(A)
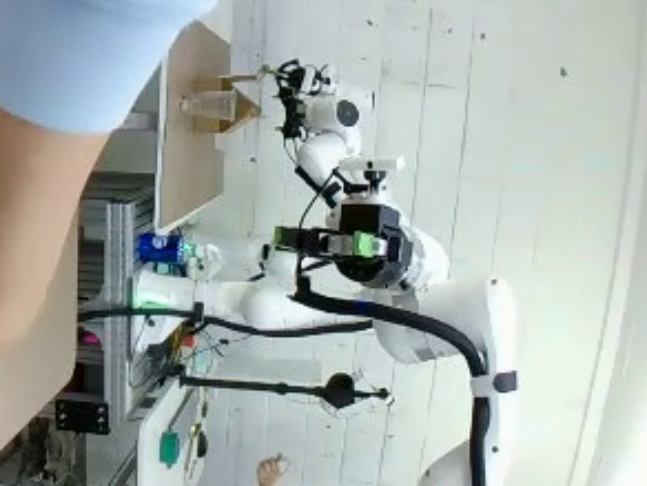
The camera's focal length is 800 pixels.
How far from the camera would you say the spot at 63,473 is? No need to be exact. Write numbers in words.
three hundred twenty-seven centimetres
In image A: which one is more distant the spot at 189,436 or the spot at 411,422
the spot at 411,422
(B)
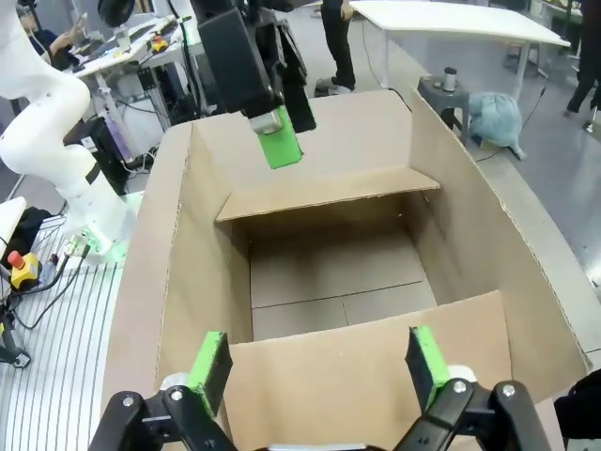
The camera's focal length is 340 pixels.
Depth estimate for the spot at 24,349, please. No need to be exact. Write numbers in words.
sixty-two centimetres
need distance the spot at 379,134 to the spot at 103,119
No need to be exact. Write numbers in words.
two hundred eighteen centimetres
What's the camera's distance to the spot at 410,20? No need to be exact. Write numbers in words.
one hundred thirty-seven centimetres
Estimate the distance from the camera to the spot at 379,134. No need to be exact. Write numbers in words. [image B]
sixty-six centimetres
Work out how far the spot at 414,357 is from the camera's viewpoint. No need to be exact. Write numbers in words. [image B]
twelve centimetres
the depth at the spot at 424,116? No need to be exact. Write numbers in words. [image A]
two hundred ninety-eight centimetres
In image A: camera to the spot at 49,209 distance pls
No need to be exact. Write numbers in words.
thirty-one centimetres
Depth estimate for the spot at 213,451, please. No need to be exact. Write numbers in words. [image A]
three hundred twenty-eight centimetres
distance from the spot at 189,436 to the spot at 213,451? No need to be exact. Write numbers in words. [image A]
sixty-seven centimetres
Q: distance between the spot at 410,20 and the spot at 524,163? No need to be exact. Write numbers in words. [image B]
one hundred thirty-two centimetres
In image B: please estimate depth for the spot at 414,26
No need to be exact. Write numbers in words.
one hundred twenty-nine centimetres
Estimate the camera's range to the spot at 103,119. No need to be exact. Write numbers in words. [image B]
two hundred eight centimetres
